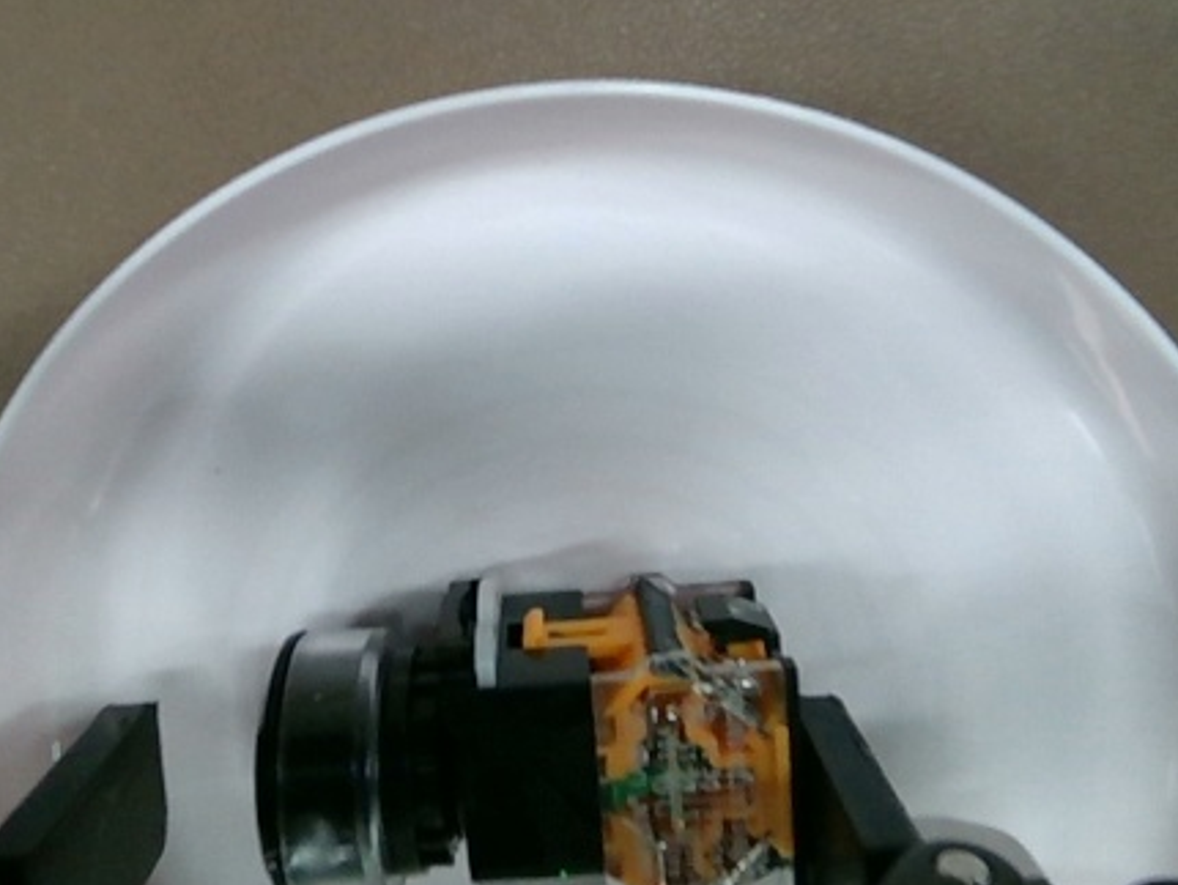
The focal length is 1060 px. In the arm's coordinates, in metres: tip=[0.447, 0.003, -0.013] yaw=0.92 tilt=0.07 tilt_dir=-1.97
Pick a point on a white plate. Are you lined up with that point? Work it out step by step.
White plate: at (620, 278)
Where the gripper would land: (473, 719)
Offset right in the image ≈ 0.022 m
Offset up in the image ≈ 0.070 m
Image right, in the arm's axes = (cos(yaw), sin(yaw)) = (cos(0.92), sin(0.92)) = (0.606, 0.796)
Image up, in the arm's axes = (-sin(yaw), cos(yaw)) = (-0.796, 0.606)
Move = offset right * image right + offset up * image up = 0.022 * (0.606, 0.796) + 0.070 * (-0.796, 0.606) = (-0.042, 0.060) m
Goal = tip + move = (0.447, 0.003) + (-0.042, 0.060) = (0.405, 0.063) m
Length of the move = sqrt((-0.042)^2 + 0.060^2) = 0.073 m
Lined up (within 0.02 m)? 0.073 >= 0.02, so no
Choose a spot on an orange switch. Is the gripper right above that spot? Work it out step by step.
Orange switch: at (565, 754)
Where the gripper would land: (473, 719)
Offset right in the image ≈ 0.015 m
Offset up in the image ≈ 0.013 m, after correcting for the viewing angle (in raw pixels, the point is below the landing spot)
Image right, in the arm's axes = (cos(yaw), sin(yaw)) = (cos(0.92), sin(0.92)) = (0.606, 0.796)
Image up, in the arm's axes = (-sin(yaw), cos(yaw)) = (-0.796, 0.606)
Move = offset right * image right + offset up * image up = 0.015 * (0.606, 0.796) + 0.013 * (-0.796, 0.606) = (-0.001, 0.020) m
Goal = tip + move = (0.447, 0.003) + (-0.001, 0.020) = (0.446, 0.023) m
Length of the move = sqrt((-0.001)^2 + 0.020^2) = 0.02002 m
Lined up (within 0.02 m)? 0.02002 >= 0.02, so no
